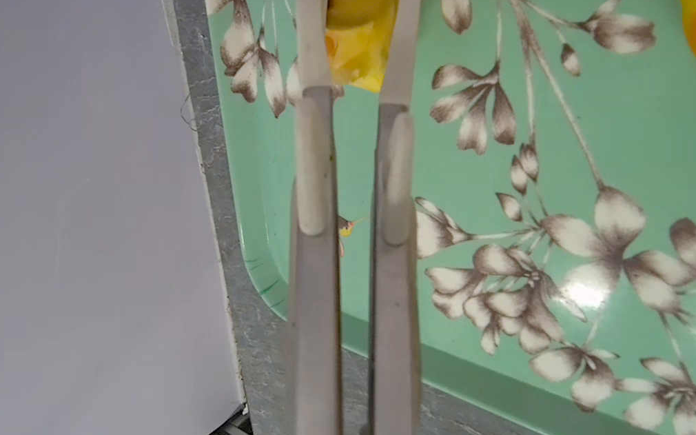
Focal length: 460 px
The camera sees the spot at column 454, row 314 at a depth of 24.9 centimeters.
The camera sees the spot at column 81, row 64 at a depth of 34.4 centimeters.
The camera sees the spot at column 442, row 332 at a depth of 25.9 centimeters.
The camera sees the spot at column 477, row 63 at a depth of 20.2 centimeters.
